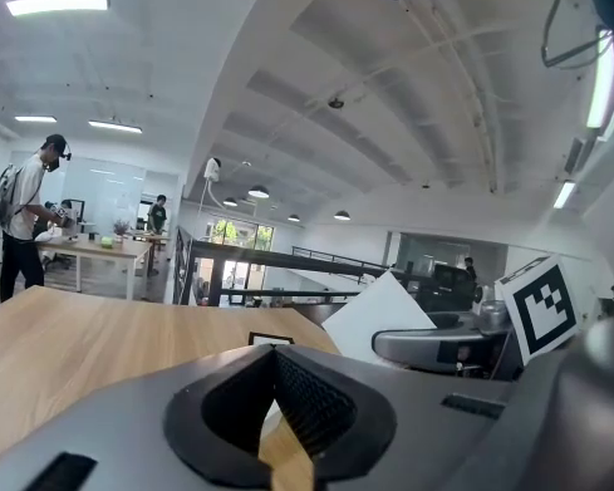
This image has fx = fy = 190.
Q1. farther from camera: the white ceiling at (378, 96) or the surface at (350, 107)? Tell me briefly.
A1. The surface at (350, 107) is more distant.

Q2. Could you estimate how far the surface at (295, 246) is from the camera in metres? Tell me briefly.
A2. That's 6.64 m.

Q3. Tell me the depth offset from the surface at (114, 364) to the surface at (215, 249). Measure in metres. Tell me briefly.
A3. That's about 0.60 m.

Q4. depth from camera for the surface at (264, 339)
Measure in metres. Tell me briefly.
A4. The camera is 0.56 m from the surface at (264, 339).

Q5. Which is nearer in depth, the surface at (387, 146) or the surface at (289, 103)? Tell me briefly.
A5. The surface at (289, 103), I think.

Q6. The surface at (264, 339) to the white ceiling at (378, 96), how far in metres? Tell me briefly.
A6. Straight line: 3.37 m.

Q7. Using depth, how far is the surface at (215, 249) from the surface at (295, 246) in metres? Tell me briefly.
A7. Roughly 5.80 m.

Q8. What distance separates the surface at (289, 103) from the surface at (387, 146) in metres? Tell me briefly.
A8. Looks like 2.39 m.

